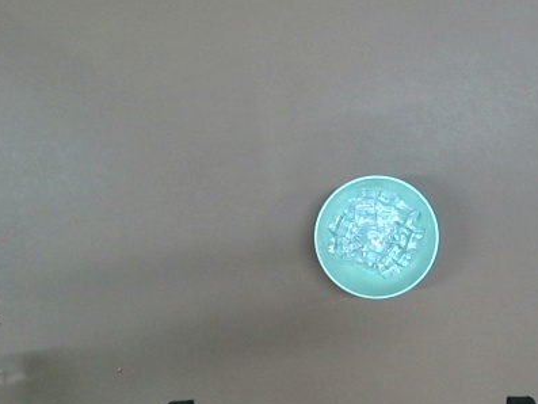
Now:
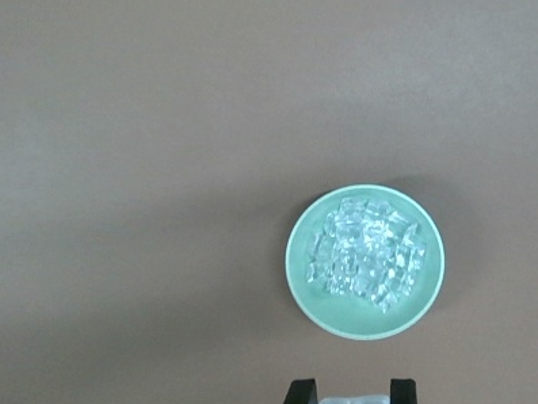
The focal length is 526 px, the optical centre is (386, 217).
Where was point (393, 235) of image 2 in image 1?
[399, 219]
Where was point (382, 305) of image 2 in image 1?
[387, 274]
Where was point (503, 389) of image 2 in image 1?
[481, 355]
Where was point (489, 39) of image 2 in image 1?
[482, 73]
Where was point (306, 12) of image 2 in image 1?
[343, 44]
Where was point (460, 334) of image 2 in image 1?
[448, 306]
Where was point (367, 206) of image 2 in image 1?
[380, 195]
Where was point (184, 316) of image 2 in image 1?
[226, 277]
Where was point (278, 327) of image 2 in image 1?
[301, 290]
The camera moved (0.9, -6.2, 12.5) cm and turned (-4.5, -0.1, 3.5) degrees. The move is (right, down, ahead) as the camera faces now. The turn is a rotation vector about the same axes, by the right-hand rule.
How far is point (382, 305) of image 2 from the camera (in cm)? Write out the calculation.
Same point in image 1: (387, 274)
Lens distortion: small
Without the rotation = (387, 274) rotated by (4.5, 0.1, -3.5) degrees = (390, 232)
Disparity in y = 232 − 305 = -73 px
Pixels from centre = 232 − 217 = 15 px
Depth = (focal length × move down − pixels from centre × move ahead) / disparity = (526 × (-6.2) − 15 × 12.5) / (-73) = (-3261.2 − 187.5) / (-73) = -3448.7 / (-73) = 47.2 cm
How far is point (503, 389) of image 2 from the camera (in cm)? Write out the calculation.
Same point in image 1: (481, 355)
Lens distortion: small
Without the rotation = (481, 355) rotated by (4.5, 0.1, -3.5) degrees = (487, 306)
Disparity in y = 306 − 389 = -83 px
Pixels from centre = 306 − 217 = 89 px
Depth = (focal length × move down − pixels from centre × move ahead) / disparity = (526 × (-6.2) − 89 × 12.5) / (-83) = (-3261.2 − 1112.5) / (-83) = -4373.7 / (-83) = 52.7 cm
